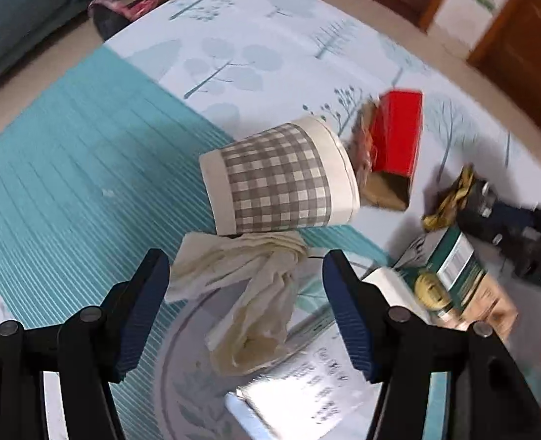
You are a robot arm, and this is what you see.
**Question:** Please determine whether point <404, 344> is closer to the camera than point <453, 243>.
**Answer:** yep

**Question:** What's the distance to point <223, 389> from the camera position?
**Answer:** approximately 16.3 cm

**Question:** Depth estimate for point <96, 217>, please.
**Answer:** approximately 18.3 cm

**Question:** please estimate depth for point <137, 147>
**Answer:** approximately 20.3 cm

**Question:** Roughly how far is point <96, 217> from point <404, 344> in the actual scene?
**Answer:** approximately 19.3 cm

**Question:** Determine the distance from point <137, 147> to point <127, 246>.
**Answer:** approximately 7.4 cm

